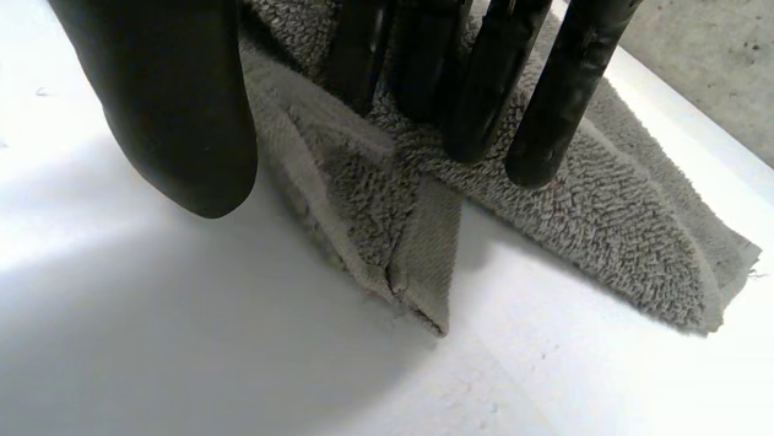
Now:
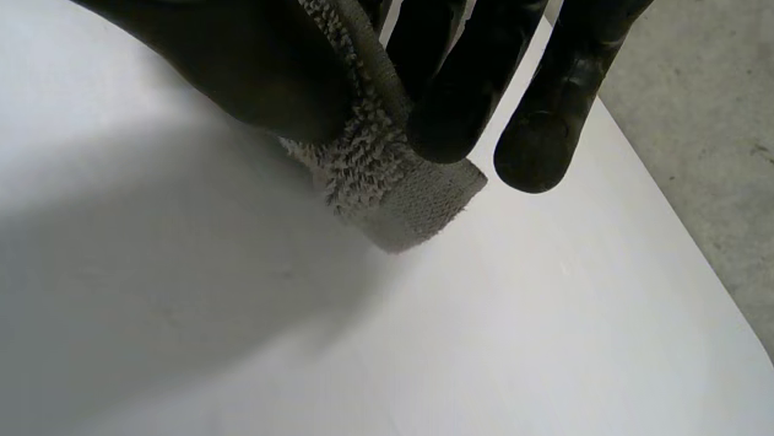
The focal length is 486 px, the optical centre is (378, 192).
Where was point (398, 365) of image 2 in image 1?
out of view
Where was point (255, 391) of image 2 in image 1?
out of view
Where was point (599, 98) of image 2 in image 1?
[736, 141]
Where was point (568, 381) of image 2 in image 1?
out of view
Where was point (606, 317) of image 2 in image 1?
out of view
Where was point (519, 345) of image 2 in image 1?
out of view
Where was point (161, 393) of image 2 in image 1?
out of view
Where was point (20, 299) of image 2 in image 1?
out of view
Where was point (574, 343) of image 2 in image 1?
out of view
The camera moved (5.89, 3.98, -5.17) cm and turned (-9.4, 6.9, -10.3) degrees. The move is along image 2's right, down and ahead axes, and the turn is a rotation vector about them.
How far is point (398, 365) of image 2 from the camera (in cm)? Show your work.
In image 1: out of view, so can't triangulate
Depth: about 18.5 cm
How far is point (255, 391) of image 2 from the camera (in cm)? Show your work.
In image 1: out of view, so can't triangulate
Depth: about 14.4 cm
